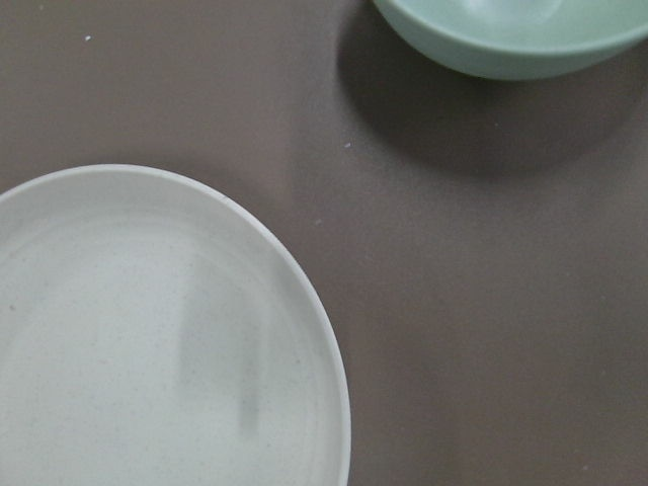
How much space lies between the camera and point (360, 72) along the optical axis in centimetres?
20.4

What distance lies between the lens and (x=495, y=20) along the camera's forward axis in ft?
0.633

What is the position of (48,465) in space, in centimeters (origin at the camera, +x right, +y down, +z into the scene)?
(-11.4, 9.2, 19.2)

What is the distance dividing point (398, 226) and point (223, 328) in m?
0.083

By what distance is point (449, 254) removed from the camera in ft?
0.616

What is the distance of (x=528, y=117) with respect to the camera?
192 millimetres

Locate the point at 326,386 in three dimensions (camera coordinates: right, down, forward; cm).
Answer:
(0.0, 5.4, 17.4)

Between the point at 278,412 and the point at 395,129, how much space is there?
12.5 cm

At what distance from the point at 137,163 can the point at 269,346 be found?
102 millimetres

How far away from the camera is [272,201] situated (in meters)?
0.200

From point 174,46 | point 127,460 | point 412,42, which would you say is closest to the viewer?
point 412,42

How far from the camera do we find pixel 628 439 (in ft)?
0.558

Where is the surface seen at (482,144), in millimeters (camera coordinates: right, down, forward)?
(65, -40, 193)

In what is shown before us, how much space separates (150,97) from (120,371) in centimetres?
12.2

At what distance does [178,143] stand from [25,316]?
0.328ft

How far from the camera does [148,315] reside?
0.198 metres

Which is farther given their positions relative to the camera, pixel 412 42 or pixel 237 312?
pixel 237 312

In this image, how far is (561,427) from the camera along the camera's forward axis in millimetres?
173

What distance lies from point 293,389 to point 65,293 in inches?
4.26

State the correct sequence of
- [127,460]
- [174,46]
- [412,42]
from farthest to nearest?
[174,46] → [127,460] → [412,42]

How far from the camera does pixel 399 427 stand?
0.181 meters
